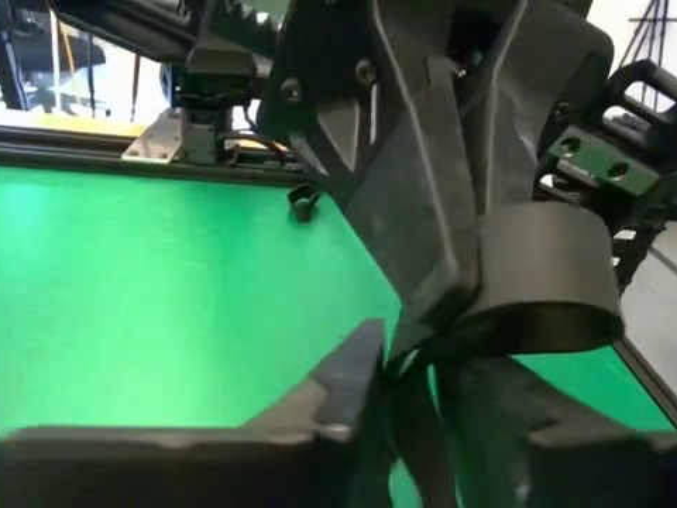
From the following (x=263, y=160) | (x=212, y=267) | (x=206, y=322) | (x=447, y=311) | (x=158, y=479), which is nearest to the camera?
(x=158, y=479)

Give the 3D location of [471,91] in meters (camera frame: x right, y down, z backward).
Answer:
(0.028, -0.034, -0.094)

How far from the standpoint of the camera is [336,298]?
1.202 feet

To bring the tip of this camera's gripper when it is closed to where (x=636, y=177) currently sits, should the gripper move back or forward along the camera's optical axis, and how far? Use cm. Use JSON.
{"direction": "forward", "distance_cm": 3.1}

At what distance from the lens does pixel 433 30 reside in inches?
3.54

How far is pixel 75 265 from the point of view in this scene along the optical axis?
1.197 feet

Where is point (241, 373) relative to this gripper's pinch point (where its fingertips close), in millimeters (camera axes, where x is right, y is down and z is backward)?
(-79, 56, -186)

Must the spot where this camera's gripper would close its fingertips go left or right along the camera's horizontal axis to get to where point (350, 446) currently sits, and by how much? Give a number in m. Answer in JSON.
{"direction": "left", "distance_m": 0.016}

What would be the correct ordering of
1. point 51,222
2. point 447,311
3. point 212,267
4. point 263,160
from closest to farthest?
point 447,311 → point 212,267 → point 51,222 → point 263,160

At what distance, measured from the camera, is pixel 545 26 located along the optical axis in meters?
0.10

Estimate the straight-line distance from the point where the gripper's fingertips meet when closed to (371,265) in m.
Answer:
0.30

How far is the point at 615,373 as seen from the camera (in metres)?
0.33

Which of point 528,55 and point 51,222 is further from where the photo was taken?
point 51,222

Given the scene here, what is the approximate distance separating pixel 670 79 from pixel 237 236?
1.163 ft

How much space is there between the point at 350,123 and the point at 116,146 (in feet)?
1.64

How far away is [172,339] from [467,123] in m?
0.27

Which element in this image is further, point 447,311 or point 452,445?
point 452,445

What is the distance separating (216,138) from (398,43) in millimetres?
445

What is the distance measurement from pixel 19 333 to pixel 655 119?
1.172 ft

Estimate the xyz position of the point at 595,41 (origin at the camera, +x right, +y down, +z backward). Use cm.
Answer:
(5.8, -4.8, -9.9)

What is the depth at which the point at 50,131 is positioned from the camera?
1.762 feet

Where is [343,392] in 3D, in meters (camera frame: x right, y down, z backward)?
(0.001, 0.020, -0.066)

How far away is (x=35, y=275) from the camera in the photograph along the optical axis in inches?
13.79

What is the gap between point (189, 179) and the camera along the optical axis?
50.7 centimetres

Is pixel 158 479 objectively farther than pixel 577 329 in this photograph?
No

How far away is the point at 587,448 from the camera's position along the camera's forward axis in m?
0.04

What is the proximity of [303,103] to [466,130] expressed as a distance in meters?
0.05
